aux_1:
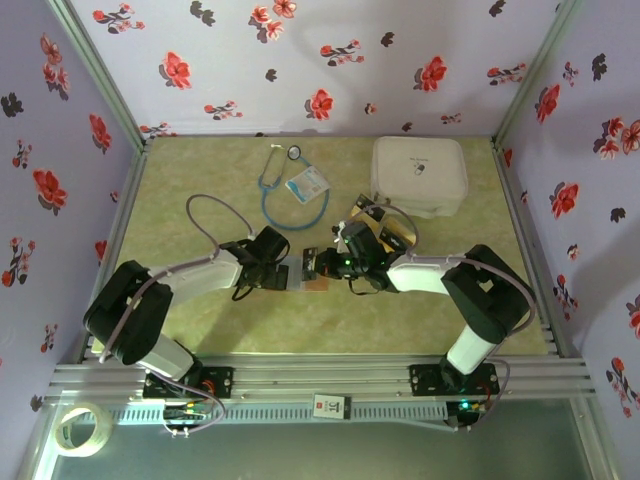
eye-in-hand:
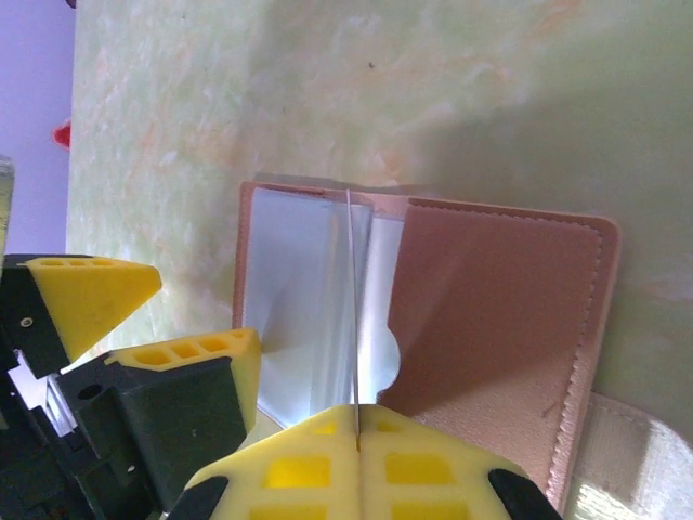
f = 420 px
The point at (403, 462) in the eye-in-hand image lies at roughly 7.1 cm from the camera.
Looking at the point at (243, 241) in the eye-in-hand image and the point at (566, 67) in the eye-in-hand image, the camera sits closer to the point at (566, 67) in the eye-in-hand image.
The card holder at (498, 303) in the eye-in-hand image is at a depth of 11.4 cm.
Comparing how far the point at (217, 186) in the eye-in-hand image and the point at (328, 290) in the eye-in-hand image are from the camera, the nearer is the point at (328, 290) in the eye-in-hand image.
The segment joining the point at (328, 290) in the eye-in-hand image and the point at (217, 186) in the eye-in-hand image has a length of 11.5 cm.
